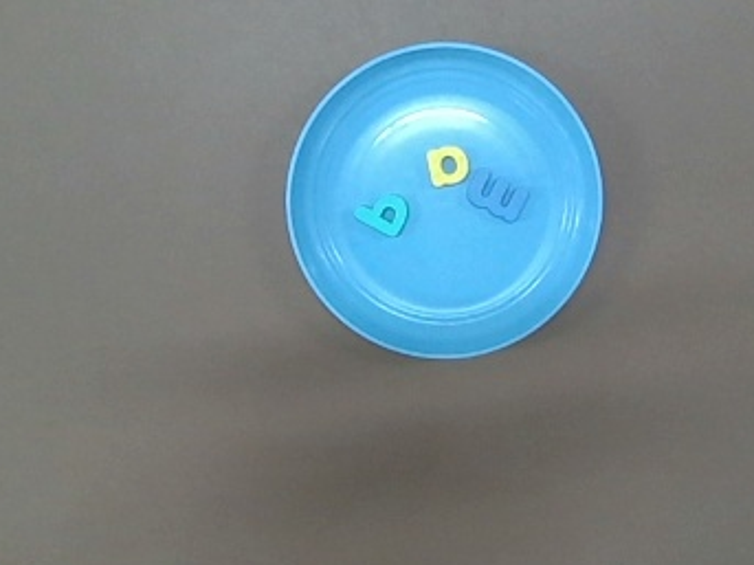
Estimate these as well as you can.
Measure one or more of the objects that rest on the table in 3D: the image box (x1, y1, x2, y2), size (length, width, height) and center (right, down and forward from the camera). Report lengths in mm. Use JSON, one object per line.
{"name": "blue plate", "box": [286, 42, 602, 358], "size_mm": [193, 191, 21], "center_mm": [42, -51, 545]}

